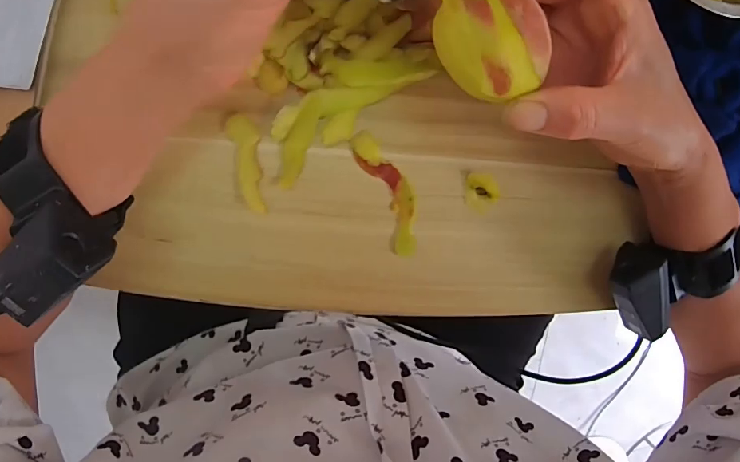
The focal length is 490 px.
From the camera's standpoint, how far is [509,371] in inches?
20.18

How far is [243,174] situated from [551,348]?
110.4 cm

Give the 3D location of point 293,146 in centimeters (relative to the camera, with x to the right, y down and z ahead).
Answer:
(-4.0, -4.5, 25.6)

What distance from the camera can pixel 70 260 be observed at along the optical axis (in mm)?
151

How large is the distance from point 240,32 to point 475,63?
0.081m

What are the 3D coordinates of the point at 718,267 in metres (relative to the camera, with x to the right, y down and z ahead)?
(0.208, 0.031, 0.240)

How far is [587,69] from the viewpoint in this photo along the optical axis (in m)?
0.213

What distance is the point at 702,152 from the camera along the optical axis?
209 mm

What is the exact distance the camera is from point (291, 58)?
243 millimetres

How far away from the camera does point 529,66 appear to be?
0.545 ft

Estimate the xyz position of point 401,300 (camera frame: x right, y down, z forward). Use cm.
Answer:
(1.8, 4.0, 28.1)

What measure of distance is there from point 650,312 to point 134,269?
0.306m

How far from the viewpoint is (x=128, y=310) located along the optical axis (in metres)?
0.471

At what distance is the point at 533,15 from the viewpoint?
15.8cm

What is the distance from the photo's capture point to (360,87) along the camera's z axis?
252 mm
